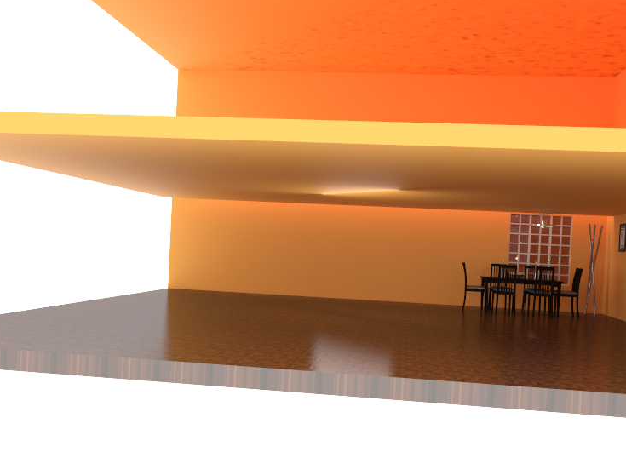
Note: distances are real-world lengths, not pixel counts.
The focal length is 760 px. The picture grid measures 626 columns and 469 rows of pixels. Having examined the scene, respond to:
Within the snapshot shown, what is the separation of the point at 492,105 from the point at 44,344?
32.3 ft

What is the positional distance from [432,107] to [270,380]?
9261mm

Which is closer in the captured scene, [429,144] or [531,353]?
[429,144]

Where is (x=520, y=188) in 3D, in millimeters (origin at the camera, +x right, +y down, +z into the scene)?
(2363, -522, 8652)

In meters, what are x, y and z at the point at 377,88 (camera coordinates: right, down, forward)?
(1.19, -2.68, 14.04)

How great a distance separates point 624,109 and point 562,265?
286cm

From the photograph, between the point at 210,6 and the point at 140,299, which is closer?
the point at 210,6

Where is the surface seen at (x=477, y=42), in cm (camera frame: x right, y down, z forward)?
(253, -294, 1174)

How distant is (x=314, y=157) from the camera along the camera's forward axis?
21.8ft

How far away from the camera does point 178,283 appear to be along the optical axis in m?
14.4

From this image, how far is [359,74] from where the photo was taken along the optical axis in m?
14.1

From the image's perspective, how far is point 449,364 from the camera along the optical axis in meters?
6.34

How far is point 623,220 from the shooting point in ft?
41.0

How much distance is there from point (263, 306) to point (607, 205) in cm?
511

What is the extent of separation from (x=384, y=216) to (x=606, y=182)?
662 centimetres

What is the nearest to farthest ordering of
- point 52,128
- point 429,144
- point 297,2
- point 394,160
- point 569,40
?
point 429,144 → point 52,128 → point 394,160 → point 297,2 → point 569,40

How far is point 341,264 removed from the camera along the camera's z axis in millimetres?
14041

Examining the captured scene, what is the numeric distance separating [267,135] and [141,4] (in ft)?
19.1

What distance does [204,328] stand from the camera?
801cm

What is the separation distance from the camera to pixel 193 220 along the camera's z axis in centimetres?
1440

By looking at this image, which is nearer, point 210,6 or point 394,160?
point 394,160

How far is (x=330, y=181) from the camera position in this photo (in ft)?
29.4

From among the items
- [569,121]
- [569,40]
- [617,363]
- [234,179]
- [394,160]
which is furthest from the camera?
[569,121]
